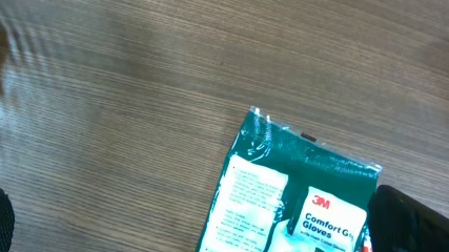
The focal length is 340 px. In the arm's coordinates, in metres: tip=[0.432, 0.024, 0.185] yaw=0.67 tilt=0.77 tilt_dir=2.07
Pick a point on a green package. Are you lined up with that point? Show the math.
Green package: pixel (280, 166)
Where the gripper would land if it went straight down: (149, 197)
Error right in the picture ≈ 0.111 m
Error up in the picture ≈ 0.027 m
Picture right, in the arm's axes = (cos(yaw), sin(yaw)) = (cos(0.67), sin(0.67)) = (0.784, 0.621)
Picture up, in the arm's axes = (-sin(yaw), cos(yaw)) = (-0.621, 0.784)
Move = error right × picture right + error up × picture up = 0.111 × (0.784, 0.621) + 0.027 × (-0.621, 0.784) = (0.070, 0.090) m
Target = tip + move = (0.432, 0.024) + (0.070, 0.090) = (0.502, 0.114) m
Distance to move = √(0.070² + 0.090²) = 0.114 m
Lined up (within 0.02 m)? 0.114 ≥ 0.02, so no
